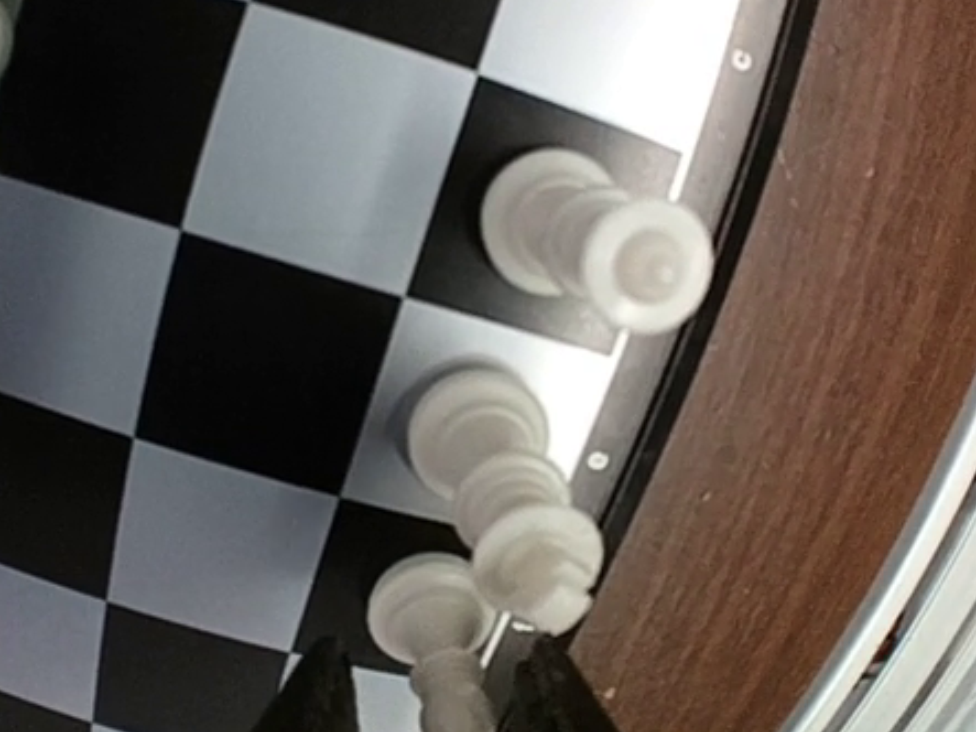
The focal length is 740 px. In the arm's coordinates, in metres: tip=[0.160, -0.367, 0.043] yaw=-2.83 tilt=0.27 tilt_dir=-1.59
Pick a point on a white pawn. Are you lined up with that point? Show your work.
White pawn: at (430, 618)
Where the gripper would land: (435, 673)
Gap right in the picture ≈ 0.000 m
Gap up in the picture ≈ 0.005 m
Picture right, in the arm's axes = (cos(yaw), sin(yaw)) = (cos(-2.83), sin(-2.83)) = (-0.952, -0.307)
Picture up, in the arm's axes = (-sin(yaw), cos(yaw)) = (0.307, -0.952)
Move = gap right · picture right + gap up · picture up = 0.000 · (-0.952, -0.307) + 0.005 · (0.307, -0.952) = (0.002, -0.005) m
New position = tip + move = (0.160, -0.367) + (0.002, -0.005) = (0.162, -0.372) m
Distance to move = √(0.002² + (-0.005)²) = 0.005 m
Lined up (within 0.02 m)? 0.005 < 0.02, so yes
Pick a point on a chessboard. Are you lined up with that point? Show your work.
Chessboard: at (166, 276)
Where the gripper would land: (435, 673)
Gap right in the picture ≈ -0.035 m
Gap up in the picture ≈ 0.053 m
Picture right, in the arm's axes = (cos(yaw), sin(yaw)) = (cos(-2.83), sin(-2.83)) = (-0.952, -0.307)
Picture up, in the arm's axes = (-sin(yaw), cos(yaw)) = (0.307, -0.952)
Move = gap right · picture right + gap up · picture up = -0.035 · (-0.952, -0.307) + 0.053 · (0.307, -0.952) = (0.050, -0.040) m
New position = tip + move = (0.160, -0.367) + (0.050, -0.040) = (0.210, -0.407) m
Distance to move = √(0.050² + (-0.040)²) = 0.064 m
Lined up (within 0.02 m)? 0.064 ≥ 0.02, so no
